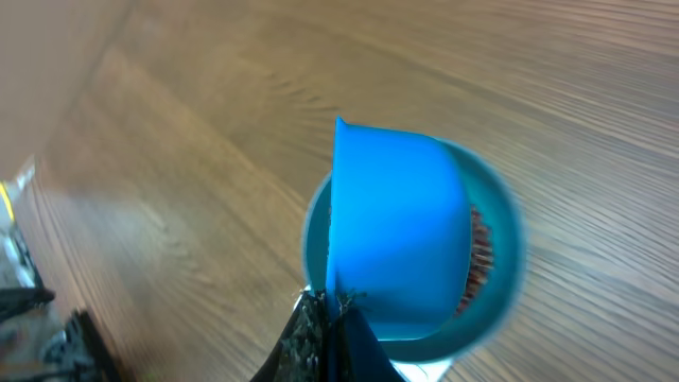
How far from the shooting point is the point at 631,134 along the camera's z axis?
29.5 centimetres

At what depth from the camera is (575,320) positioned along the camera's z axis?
0.28 m

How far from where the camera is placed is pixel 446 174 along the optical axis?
11.3 centimetres

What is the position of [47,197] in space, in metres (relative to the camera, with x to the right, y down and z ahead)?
(-0.602, 0.019, 0.709)

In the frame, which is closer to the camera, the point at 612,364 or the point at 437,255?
the point at 437,255

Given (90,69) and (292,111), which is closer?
(292,111)

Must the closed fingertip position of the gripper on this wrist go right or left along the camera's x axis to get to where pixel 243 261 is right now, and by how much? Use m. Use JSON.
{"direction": "left", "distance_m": 0.120}

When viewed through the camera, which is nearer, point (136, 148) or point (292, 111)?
point (292, 111)

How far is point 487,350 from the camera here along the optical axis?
0.995ft

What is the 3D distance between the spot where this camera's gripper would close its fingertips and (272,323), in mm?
342

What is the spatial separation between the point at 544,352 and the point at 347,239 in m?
0.28

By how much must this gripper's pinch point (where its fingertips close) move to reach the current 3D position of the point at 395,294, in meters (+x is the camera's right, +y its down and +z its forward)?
(0.017, -0.004, 0.006)

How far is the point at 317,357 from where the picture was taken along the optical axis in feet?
0.20

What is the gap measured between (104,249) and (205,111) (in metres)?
0.30

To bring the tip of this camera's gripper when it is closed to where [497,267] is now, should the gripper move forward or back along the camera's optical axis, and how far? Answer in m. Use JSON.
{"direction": "forward", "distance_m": 0.175}

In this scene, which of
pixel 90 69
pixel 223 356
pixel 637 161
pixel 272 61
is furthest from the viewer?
pixel 90 69

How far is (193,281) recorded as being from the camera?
47.5 cm

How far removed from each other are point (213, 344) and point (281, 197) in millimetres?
205

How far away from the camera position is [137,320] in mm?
507

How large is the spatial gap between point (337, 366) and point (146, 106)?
0.69m

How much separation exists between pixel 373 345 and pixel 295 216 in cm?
36.5

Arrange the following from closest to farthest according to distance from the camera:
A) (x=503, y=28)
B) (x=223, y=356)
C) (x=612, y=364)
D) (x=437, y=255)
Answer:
(x=437, y=255) → (x=612, y=364) → (x=503, y=28) → (x=223, y=356)

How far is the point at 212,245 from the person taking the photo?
47.4cm

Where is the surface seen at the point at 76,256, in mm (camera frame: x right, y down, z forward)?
(-468, 121, 614)

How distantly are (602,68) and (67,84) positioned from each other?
941mm

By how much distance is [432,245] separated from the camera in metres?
0.10

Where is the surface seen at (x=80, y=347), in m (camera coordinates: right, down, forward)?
(-0.381, 0.236, 0.507)
